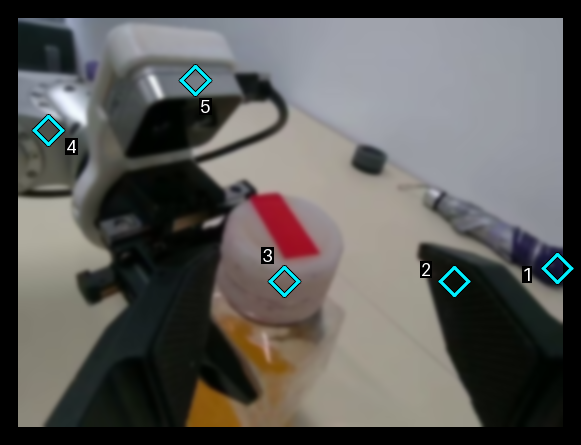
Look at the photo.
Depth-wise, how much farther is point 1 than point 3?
36.3 cm.

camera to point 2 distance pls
8.4 cm.

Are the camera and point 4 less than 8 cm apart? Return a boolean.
False

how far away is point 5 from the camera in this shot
11.6 cm.

